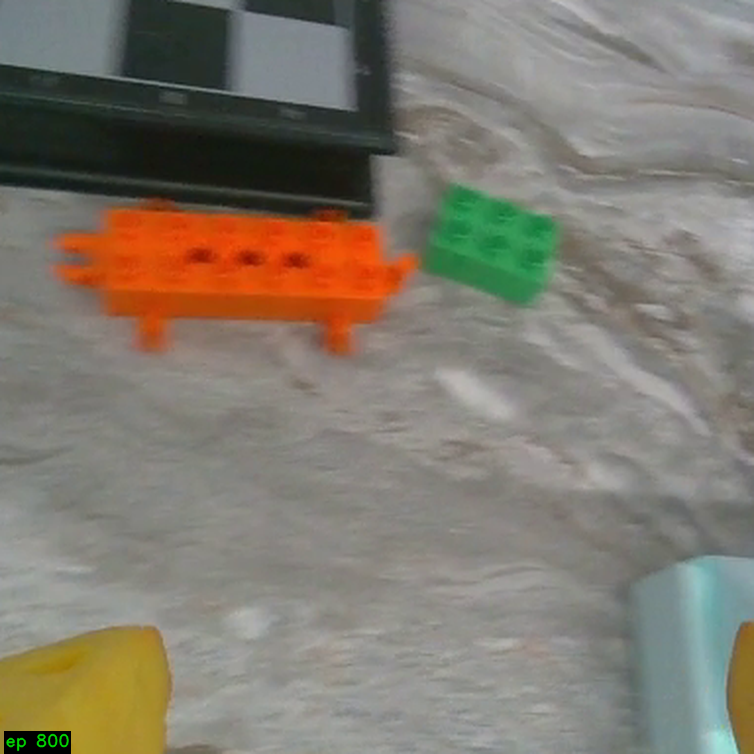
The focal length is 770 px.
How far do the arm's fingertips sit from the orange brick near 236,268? approximately 0.200 m
